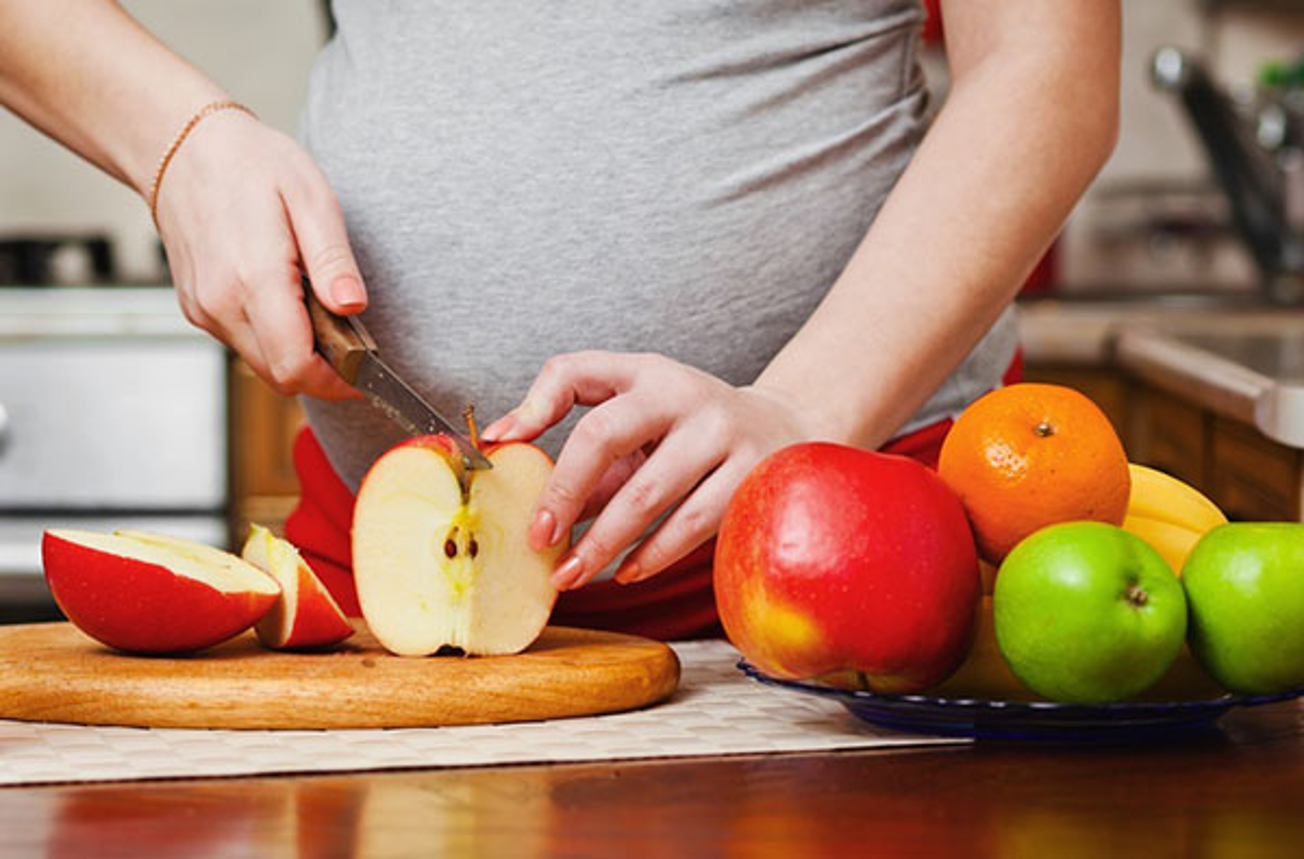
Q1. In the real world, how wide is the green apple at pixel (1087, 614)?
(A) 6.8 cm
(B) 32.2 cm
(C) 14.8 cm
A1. A

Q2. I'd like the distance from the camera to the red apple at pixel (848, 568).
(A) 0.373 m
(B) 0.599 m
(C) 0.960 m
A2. C

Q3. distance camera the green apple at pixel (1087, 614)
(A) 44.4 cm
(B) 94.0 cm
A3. B

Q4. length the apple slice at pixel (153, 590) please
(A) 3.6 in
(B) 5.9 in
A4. A

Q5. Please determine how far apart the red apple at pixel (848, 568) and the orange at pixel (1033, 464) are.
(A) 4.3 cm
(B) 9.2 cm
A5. B

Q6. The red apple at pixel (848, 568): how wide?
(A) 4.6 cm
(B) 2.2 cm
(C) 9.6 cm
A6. C

